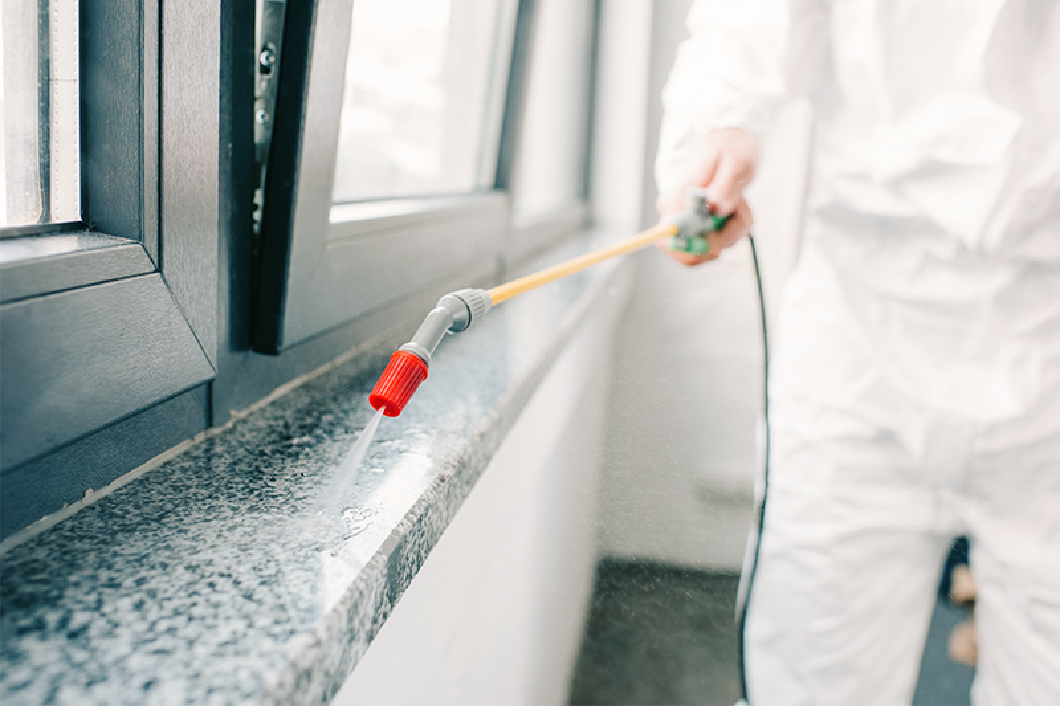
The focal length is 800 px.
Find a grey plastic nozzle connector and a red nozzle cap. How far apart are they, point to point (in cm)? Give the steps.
Grey plastic nozzle connector: at (448, 321), depth ≈ 47.2 cm
Red nozzle cap: at (398, 383), depth ≈ 43.5 cm
Gap across the image ≈ 4.3 cm
Depth gap = 47.2 - 43.5 = 3.7 cm
Straight-line distance = √(gap across the image² + depth gap²) = √(4.3² + 3.7²) = 5.7 cm
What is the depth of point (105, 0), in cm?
43.4
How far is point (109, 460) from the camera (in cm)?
46.7
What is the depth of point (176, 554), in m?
0.423
